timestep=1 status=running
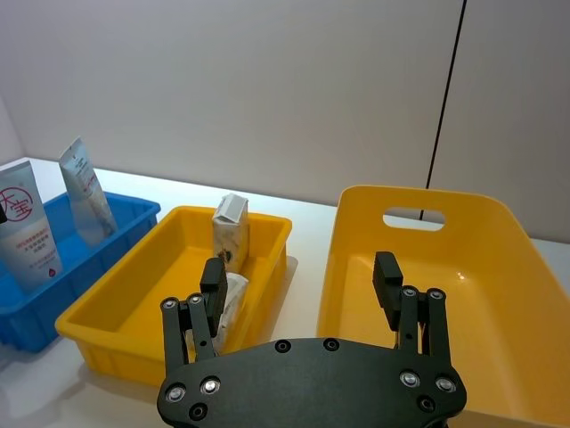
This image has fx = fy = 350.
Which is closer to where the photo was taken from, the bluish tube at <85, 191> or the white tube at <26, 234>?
white tube
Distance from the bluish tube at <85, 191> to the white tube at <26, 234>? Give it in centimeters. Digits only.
8.5
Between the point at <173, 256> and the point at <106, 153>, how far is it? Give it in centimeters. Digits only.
41.1
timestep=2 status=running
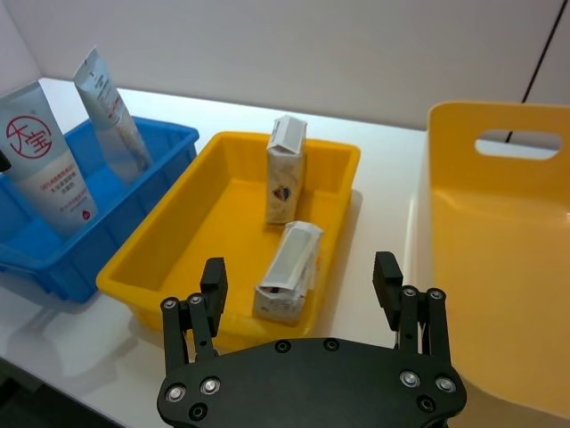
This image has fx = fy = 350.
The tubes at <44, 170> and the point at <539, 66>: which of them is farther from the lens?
point at <539, 66>
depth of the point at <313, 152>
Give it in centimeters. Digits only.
40.3
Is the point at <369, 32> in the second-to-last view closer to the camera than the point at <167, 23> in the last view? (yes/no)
Yes
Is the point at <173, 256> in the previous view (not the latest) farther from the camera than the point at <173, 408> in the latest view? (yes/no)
Yes
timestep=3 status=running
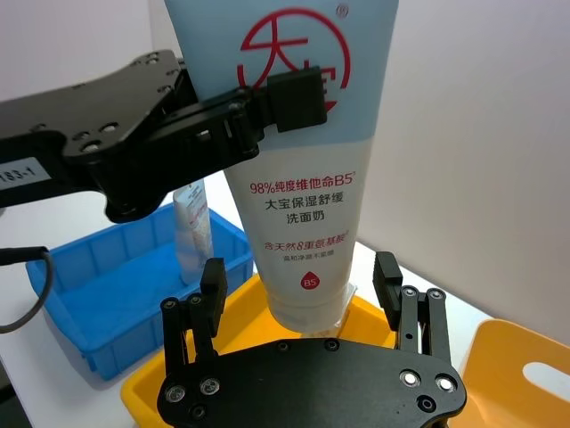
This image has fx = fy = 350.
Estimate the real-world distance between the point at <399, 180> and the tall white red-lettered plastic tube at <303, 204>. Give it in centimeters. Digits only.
42.7
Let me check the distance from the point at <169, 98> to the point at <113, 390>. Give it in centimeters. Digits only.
37.2
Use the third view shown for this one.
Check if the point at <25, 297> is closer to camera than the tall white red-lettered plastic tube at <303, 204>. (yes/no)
No
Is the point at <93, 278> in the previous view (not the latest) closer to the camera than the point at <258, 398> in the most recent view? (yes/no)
No
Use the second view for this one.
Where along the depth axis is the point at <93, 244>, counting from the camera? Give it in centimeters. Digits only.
33.5
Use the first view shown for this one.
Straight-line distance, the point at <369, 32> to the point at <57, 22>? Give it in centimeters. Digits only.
57.0
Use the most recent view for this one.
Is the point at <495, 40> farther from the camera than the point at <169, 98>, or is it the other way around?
point at <495, 40>
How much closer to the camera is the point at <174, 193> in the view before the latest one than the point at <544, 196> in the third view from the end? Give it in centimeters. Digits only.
18.6
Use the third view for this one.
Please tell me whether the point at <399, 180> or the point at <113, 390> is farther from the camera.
point at <399, 180>
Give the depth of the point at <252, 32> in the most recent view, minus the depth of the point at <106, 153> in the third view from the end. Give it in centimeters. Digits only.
-68.5
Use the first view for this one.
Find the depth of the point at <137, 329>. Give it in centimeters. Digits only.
40.3
